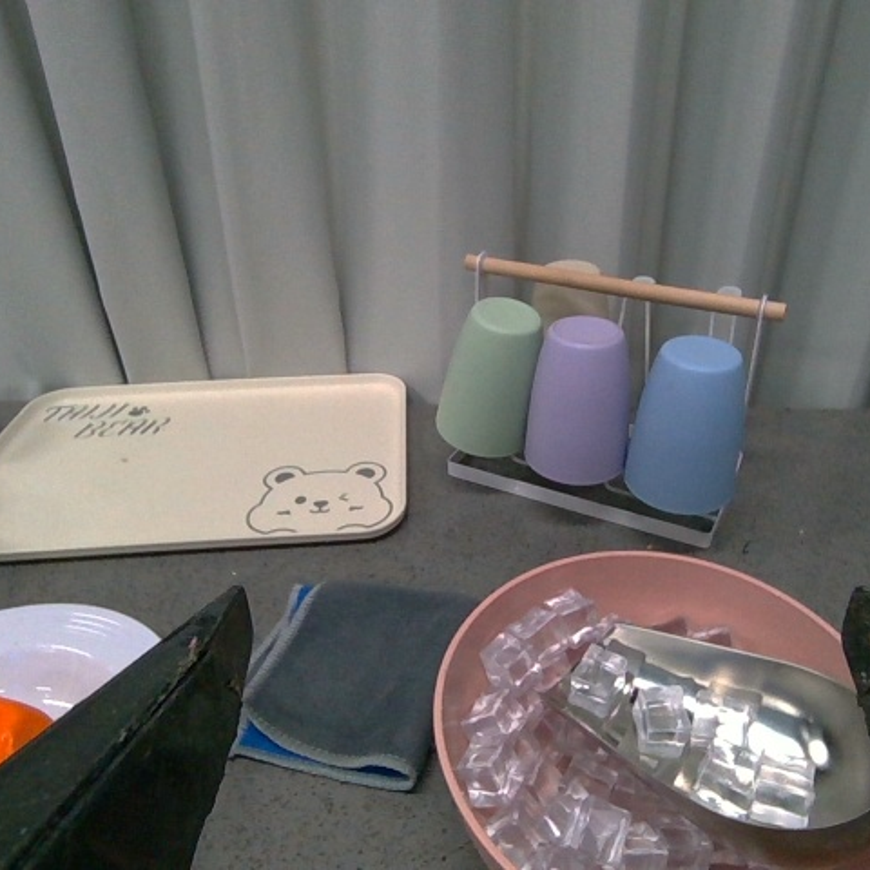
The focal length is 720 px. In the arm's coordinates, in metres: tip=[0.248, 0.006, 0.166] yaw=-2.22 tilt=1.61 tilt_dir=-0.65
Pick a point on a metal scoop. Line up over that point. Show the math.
Metal scoop: pixel (809, 715)
Going straight down, the gripper lands: below the image
Gap right in the image ≈ 0.130 m
Gap up in the image ≈ 0.139 m
Image right, in the arm's axes = (cos(yaw), sin(yaw)) = (cos(-2.22), sin(-2.22)) = (-0.605, -0.797)
Image up, in the arm's axes = (-sin(yaw), cos(yaw)) = (0.797, -0.605)
Move = gap right · image right + gap up · image up = 0.130 · (-0.605, -0.797) + 0.139 · (0.797, -0.605) = (0.032, -0.188) m
New position = tip + move = (0.248, 0.006) + (0.032, -0.188) = (0.280, -0.182) m
Distance to move = √(0.032² + (-0.188)²) = 0.191 m
Lined up before the move (within 0.02 m)? 0.191 ≥ 0.02, so no
